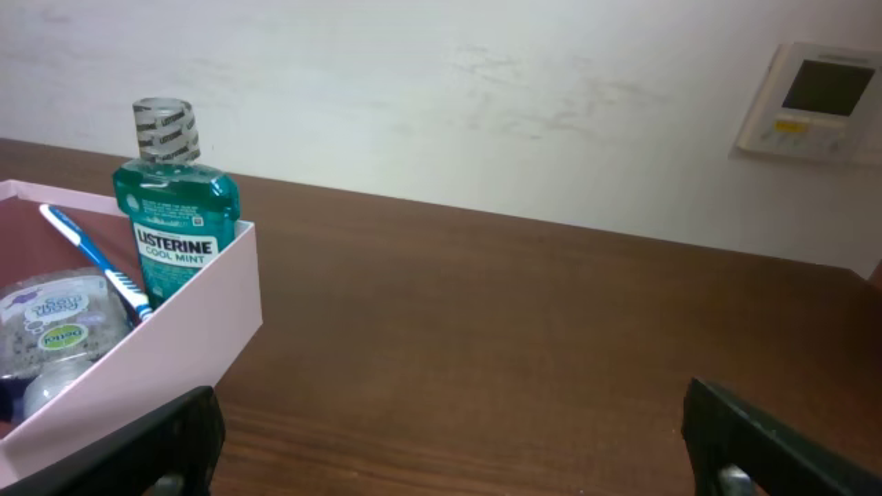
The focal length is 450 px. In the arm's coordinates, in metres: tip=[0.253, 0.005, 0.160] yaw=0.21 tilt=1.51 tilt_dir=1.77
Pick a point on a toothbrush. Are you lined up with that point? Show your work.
Toothbrush: at (59, 221)
Where the gripper would land if lowered straight down: below the image
Offset right in the image ~ -0.271 m
Offset up in the image ~ 0.227 m
Image right, in the arm's axes = (cos(yaw), sin(yaw)) = (cos(0.21), sin(0.21)) = (0.978, 0.208)
Image up, in the arm's axes = (-sin(yaw), cos(yaw)) = (-0.208, 0.978)
Move = offset right * image right + offset up * image up = -0.271 * (0.978, 0.208) + 0.227 * (-0.208, 0.978) = (-0.312, 0.166) m
New position = tip + move = (0.253, 0.005) + (-0.312, 0.166) = (-0.059, 0.171) m
Distance to move = sqrt((-0.312)**2 + 0.166**2) = 0.353 m
Lined up (within 0.02 m)? 0.353 >= 0.02, so no
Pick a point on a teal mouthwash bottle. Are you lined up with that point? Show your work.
Teal mouthwash bottle: at (175, 193)
Where the gripper would land if lowered straight down: below the image
Offset right in the image ~ -0.160 m
Offset up in the image ~ 0.190 m
Image right, in the arm's axes = (cos(yaw), sin(yaw)) = (cos(0.21), sin(0.21)) = (0.978, 0.208)
Image up, in the arm's axes = (-sin(yaw), cos(yaw)) = (-0.208, 0.978)
Move = offset right * image right + offset up * image up = -0.160 * (0.978, 0.208) + 0.190 * (-0.208, 0.978) = (-0.196, 0.153) m
New position = tip + move = (0.253, 0.005) + (-0.196, 0.153) = (0.057, 0.158) m
Distance to move = sqrt((-0.196)**2 + 0.153**2) = 0.249 m
Lined up (within 0.02 m)? 0.249 >= 0.02, so no
